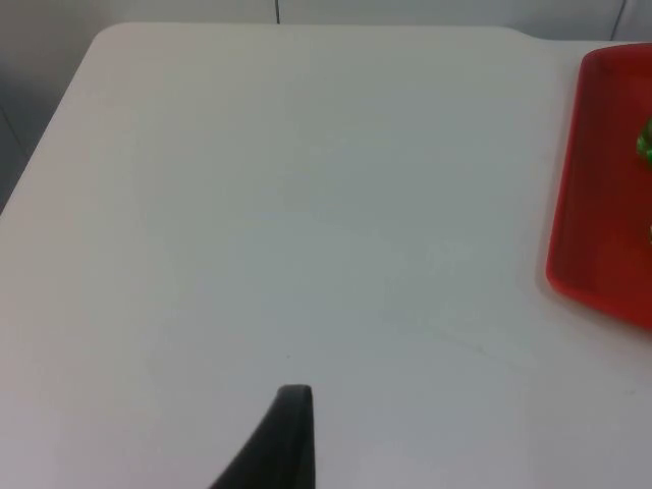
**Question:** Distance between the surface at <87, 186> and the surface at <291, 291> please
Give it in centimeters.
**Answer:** Roughly 22.3 cm.

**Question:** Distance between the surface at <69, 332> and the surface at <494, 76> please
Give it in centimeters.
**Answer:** Roughly 48.5 cm.

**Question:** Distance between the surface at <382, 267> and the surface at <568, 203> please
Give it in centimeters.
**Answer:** Roughly 17.2 cm.

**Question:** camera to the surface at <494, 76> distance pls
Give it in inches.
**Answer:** Roughly 26.2 in from the viewpoint.

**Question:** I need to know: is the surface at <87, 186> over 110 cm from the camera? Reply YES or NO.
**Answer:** NO

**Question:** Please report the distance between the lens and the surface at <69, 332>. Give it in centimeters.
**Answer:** Close to 46.4 cm.

